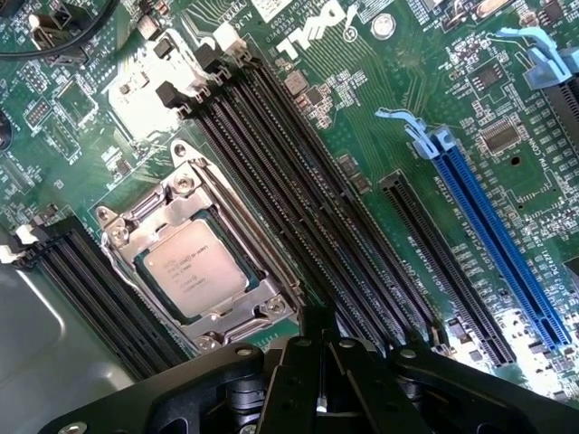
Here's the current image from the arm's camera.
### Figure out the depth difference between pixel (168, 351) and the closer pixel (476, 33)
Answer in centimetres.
About 7.4 cm

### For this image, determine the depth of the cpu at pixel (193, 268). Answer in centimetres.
About 16.6 cm

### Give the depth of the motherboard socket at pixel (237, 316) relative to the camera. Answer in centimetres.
About 17.0 cm

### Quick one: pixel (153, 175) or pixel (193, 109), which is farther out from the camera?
Pixel (153, 175)

